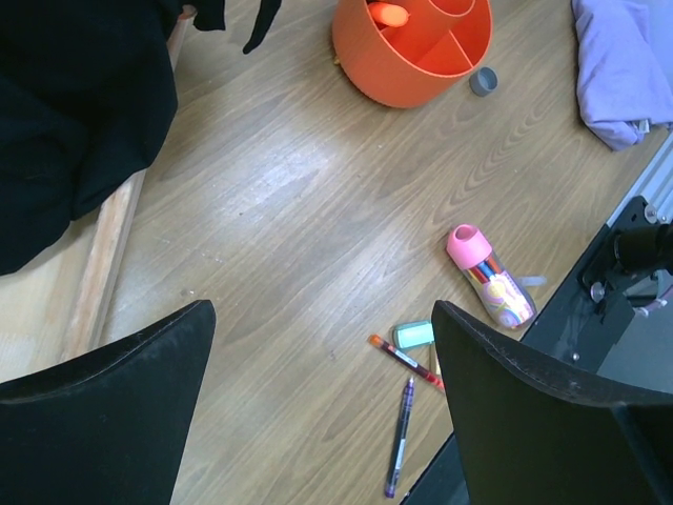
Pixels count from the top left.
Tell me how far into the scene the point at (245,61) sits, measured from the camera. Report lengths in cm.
Seen from the camera, the point at (245,61) lies at a depth of 40.8 centimeters.

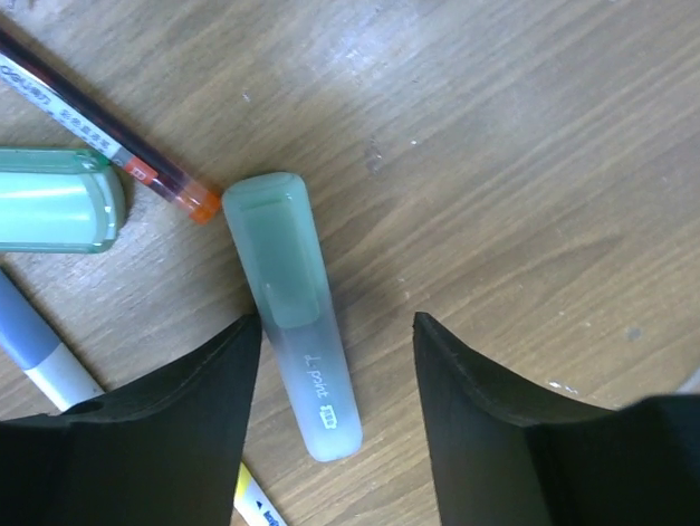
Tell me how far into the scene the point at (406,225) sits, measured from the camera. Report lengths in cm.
Seen from the camera, the point at (406,225) lies at a depth of 14.7 centimeters.

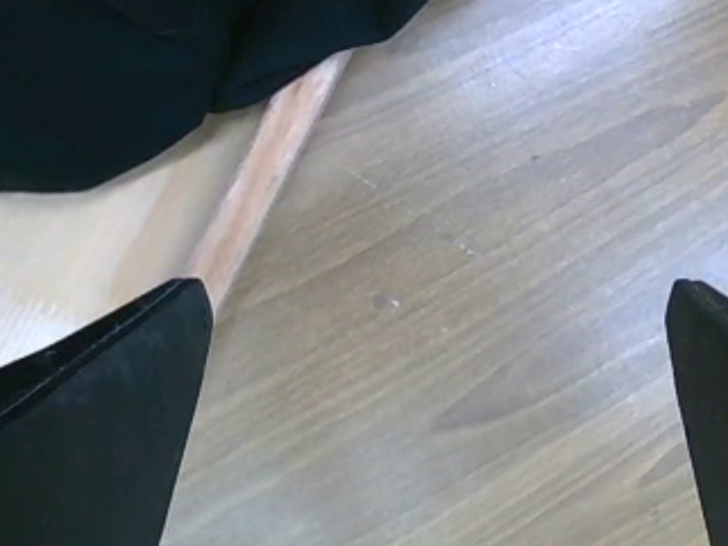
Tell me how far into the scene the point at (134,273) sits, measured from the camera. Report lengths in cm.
Seen from the camera, the point at (134,273) lies at a depth of 35.6 centimeters.

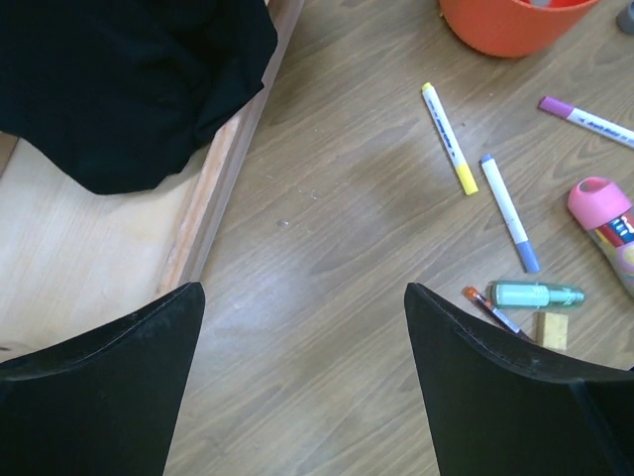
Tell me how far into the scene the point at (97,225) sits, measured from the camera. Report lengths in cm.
Seen from the camera, the point at (97,225) lies at a depth of 37.4 centimeters.

